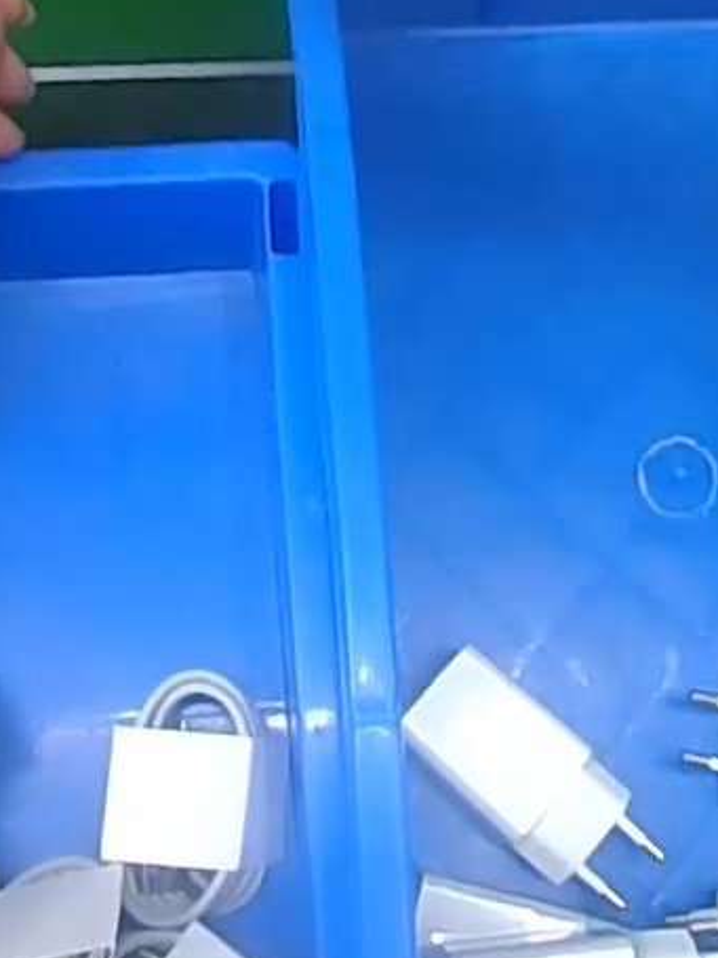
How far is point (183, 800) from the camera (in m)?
0.319
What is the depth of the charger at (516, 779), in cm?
33.7
